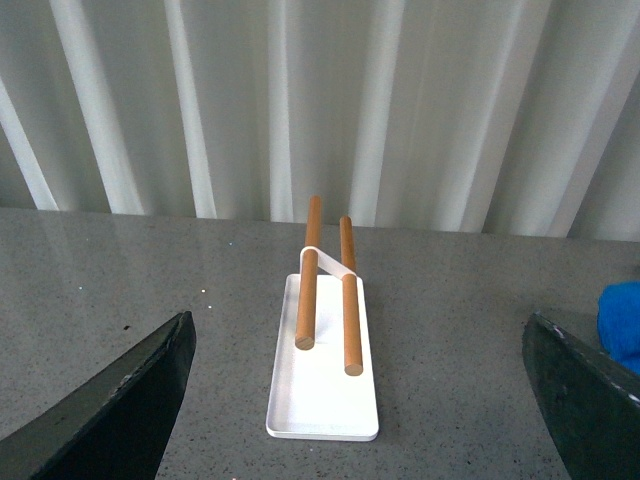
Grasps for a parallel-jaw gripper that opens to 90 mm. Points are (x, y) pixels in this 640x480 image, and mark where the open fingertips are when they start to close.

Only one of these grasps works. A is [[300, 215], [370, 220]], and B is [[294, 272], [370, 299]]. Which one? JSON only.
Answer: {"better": "B", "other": "off_balance"}

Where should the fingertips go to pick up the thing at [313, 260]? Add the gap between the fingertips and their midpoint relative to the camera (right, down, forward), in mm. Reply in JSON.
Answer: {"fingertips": [[293, 263], [368, 265]], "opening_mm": 78, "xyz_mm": [11, 20, 414]}

